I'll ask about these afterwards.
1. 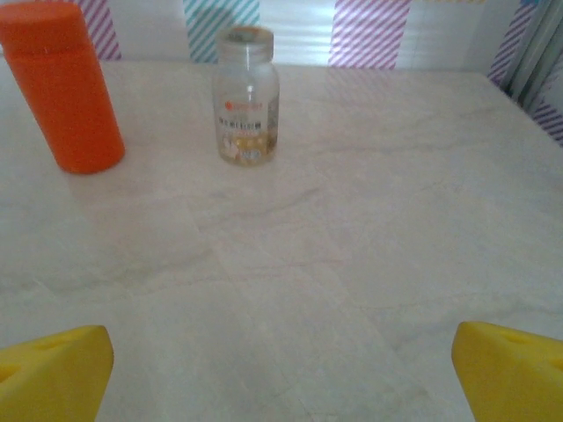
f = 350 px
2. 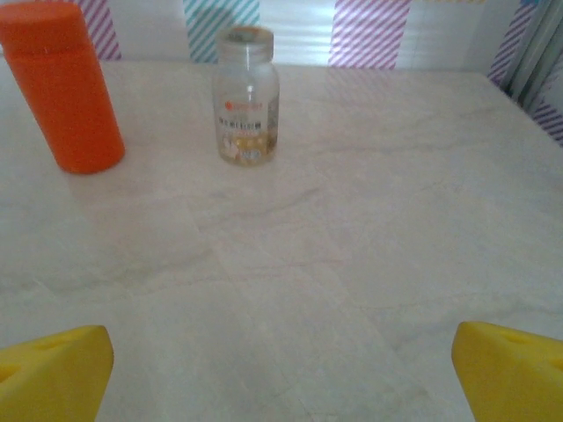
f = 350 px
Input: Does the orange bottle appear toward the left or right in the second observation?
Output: left
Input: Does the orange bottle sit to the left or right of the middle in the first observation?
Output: left
